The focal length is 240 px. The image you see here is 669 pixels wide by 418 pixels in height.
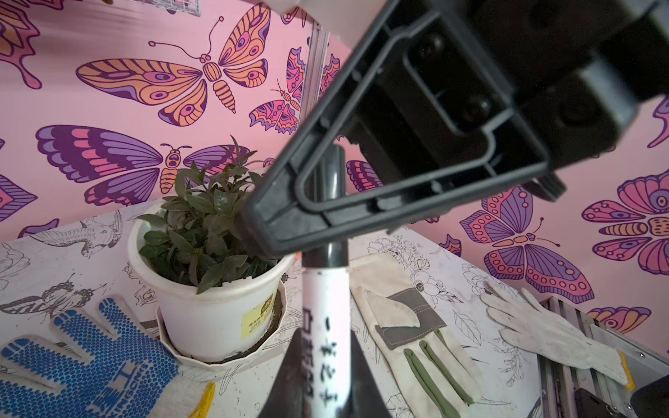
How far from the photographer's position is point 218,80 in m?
0.50

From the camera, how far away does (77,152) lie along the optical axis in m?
0.37

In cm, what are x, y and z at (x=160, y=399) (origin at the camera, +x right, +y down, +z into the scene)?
(-17.5, 17.9, 23.8)

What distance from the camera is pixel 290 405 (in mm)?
63

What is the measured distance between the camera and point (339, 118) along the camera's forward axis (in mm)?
66

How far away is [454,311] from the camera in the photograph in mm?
448

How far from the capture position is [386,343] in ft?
1.17

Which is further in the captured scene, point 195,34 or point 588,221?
point 588,221

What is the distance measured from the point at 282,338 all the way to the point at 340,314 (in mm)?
307

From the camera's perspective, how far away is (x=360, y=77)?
6.8 centimetres

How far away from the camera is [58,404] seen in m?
0.22

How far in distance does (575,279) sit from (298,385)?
67.6 centimetres

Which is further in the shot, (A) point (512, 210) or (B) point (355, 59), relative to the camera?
(A) point (512, 210)

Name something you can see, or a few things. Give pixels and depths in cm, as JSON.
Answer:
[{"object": "white plastic plant pot", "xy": [216, 318], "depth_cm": 23.0}, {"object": "slim white marker pen", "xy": [327, 311], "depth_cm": 6.4}]

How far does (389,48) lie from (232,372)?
33.8cm

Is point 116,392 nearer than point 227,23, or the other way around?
point 116,392

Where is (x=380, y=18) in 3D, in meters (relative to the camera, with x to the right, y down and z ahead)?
(0.012, -0.049, 0.066)

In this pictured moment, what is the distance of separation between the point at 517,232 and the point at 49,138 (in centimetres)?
85.4
